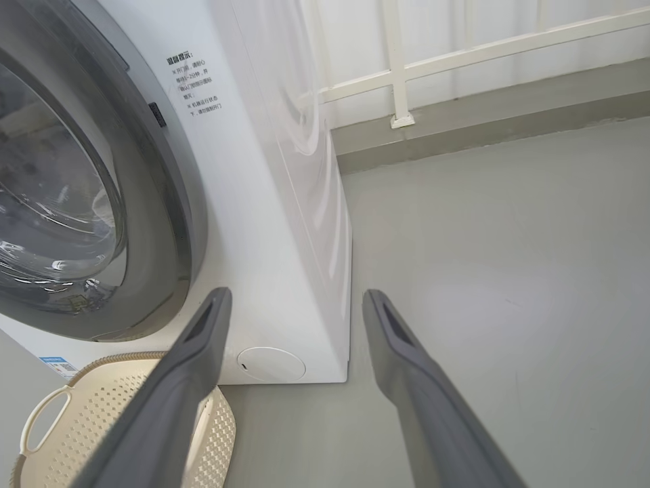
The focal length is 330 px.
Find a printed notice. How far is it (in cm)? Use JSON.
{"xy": [192, 75], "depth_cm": 24.7}
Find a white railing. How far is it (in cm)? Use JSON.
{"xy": [453, 58], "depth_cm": 85.1}
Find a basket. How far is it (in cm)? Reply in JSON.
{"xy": [99, 390], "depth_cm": 54.5}
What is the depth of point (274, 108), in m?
0.32
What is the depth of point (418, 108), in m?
1.04
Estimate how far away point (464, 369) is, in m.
0.46
